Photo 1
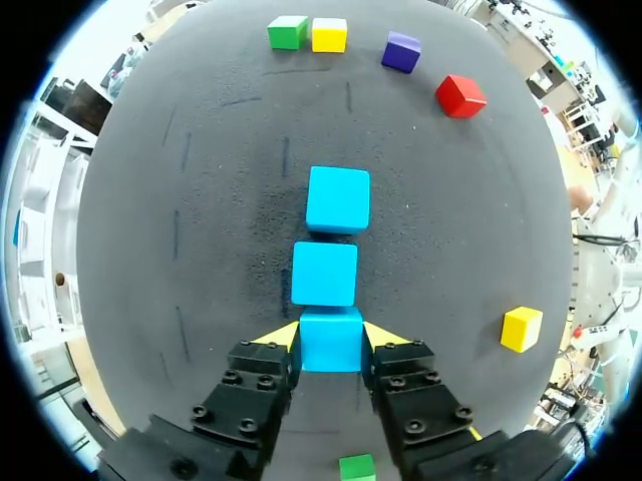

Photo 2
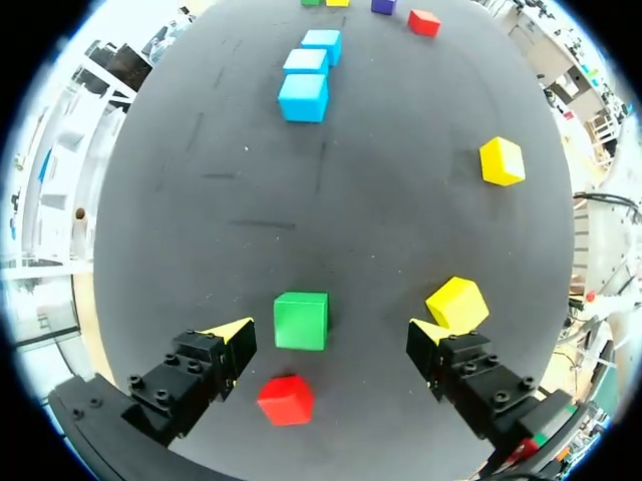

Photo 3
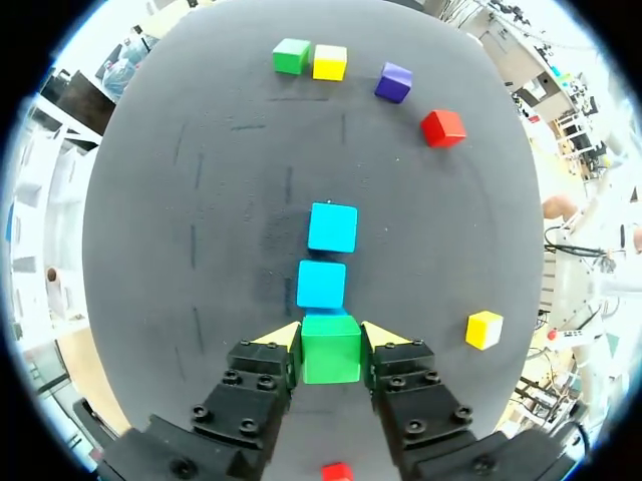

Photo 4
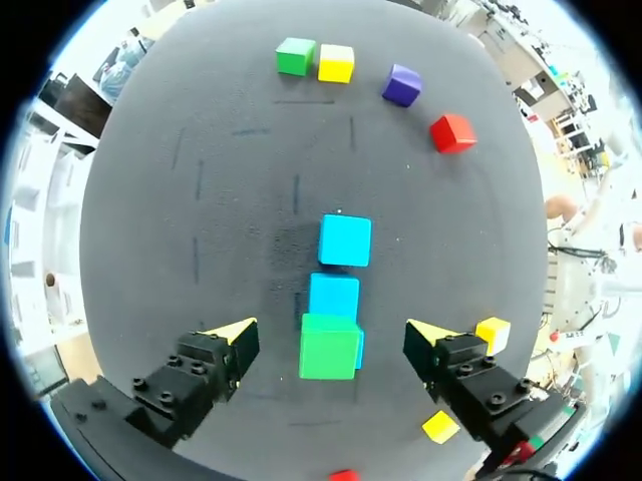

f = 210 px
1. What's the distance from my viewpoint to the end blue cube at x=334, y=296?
It's about 0.128m away.
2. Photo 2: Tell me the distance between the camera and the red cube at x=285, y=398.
It's roughly 0.116m from the lens.
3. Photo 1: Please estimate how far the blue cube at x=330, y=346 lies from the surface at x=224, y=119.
I get 0.174m.
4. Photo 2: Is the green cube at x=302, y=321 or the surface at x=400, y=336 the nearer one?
The green cube at x=302, y=321 is closer to the camera.
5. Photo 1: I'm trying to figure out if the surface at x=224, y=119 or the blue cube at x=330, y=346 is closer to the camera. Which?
Pretty sure it's the blue cube at x=330, y=346.
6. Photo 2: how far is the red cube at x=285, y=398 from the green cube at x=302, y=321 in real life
That's roughly 0.064m.
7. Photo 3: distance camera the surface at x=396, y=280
I'd say 0.172m.
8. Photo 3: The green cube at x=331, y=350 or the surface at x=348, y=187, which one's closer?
The green cube at x=331, y=350 sits closer.
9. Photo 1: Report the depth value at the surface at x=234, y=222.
0.127m from the camera.
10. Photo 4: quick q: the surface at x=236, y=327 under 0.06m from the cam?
No
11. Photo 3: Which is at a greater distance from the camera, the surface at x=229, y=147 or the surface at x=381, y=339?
The surface at x=229, y=147, it's more distant.
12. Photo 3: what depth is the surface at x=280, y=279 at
I'd estimate 0.161m.
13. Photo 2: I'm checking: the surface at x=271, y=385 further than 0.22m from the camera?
No
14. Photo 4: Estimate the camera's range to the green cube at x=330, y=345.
The green cube at x=330, y=345 sits about 0.099m away.
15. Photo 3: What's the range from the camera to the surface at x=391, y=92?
Estimated at 0.166m.
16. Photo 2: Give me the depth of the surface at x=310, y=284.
It's about 0.144m away.
